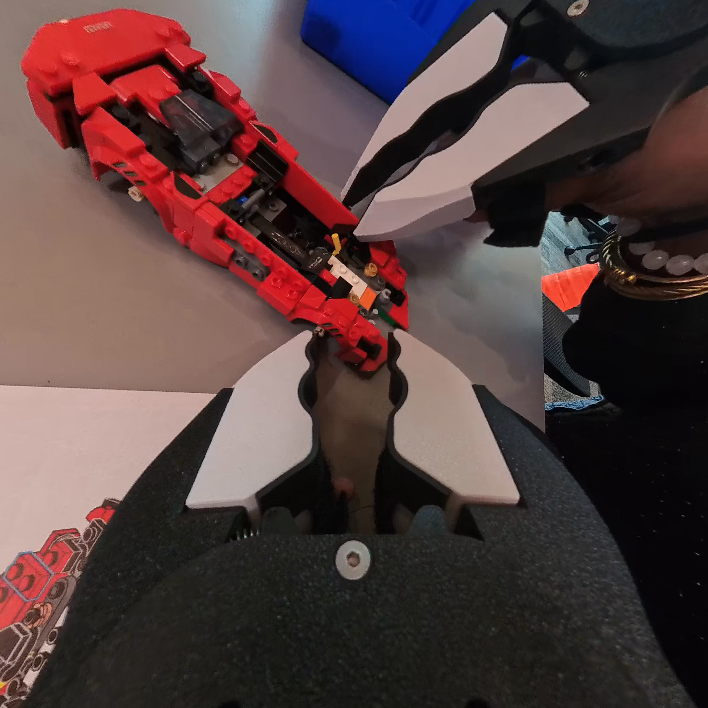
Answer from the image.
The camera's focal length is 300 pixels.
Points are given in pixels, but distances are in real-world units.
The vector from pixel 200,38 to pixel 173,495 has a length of 0.23 metres.
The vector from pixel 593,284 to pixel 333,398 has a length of 0.23 metres.
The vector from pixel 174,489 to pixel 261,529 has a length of 0.02 metres.
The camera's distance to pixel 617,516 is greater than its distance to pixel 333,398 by 0.04 metres.
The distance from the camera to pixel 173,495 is 0.06 metres.
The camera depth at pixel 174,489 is 0.07 metres.
